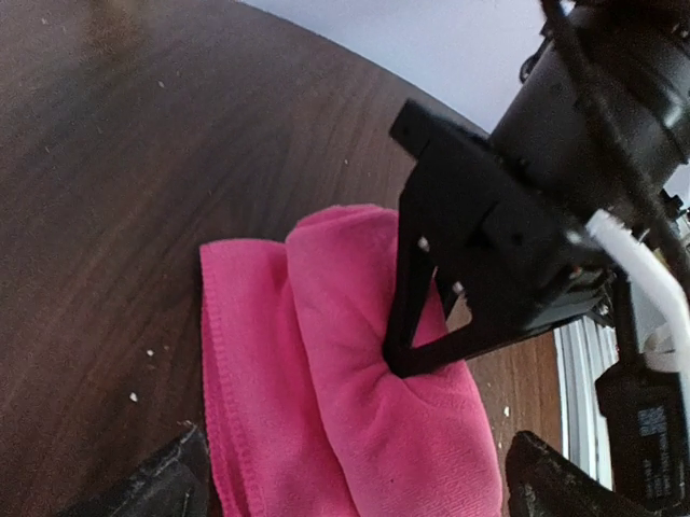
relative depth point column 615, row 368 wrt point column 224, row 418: -5.2 cm
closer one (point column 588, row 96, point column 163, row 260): point column 588, row 96
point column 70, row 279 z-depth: 13.6 cm
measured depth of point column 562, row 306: 8.5 cm
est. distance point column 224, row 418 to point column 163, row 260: 8.4 cm
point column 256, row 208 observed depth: 21.0 cm
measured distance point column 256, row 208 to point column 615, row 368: 19.6 cm
